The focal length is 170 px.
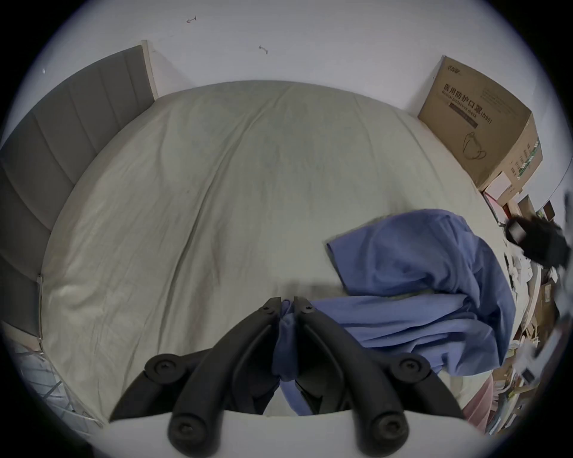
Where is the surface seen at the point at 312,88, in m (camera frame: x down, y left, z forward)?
(-0.604, -0.110, 0.553)

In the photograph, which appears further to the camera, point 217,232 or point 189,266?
point 217,232

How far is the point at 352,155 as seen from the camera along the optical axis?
0.30 m

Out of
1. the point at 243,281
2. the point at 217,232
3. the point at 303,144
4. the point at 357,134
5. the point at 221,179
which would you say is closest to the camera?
the point at 243,281

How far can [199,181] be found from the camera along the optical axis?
0.23 metres

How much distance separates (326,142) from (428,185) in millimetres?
253

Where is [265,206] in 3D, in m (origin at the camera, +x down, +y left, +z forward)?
(-0.030, 0.027, 0.216)

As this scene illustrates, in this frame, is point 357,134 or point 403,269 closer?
point 403,269

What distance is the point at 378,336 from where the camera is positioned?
13.7cm

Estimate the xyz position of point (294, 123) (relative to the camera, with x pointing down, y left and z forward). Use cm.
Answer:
(-24.1, -1.7, 33.8)

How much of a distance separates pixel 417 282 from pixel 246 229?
231 millimetres

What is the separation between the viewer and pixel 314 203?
0.741 ft

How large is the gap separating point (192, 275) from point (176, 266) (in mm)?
25

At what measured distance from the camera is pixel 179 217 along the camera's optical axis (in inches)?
7.76

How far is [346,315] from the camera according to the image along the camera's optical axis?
0.15m

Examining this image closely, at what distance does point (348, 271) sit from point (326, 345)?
0.13 m

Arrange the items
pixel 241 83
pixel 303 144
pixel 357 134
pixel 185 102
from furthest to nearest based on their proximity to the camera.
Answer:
pixel 241 83, pixel 185 102, pixel 357 134, pixel 303 144

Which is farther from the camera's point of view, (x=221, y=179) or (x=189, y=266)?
(x=221, y=179)

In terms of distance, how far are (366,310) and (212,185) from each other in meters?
0.25

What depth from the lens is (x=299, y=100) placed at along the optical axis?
0.43 meters

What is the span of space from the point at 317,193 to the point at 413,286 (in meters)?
0.18

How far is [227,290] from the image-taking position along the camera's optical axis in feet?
0.53

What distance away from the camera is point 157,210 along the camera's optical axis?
0.653 feet
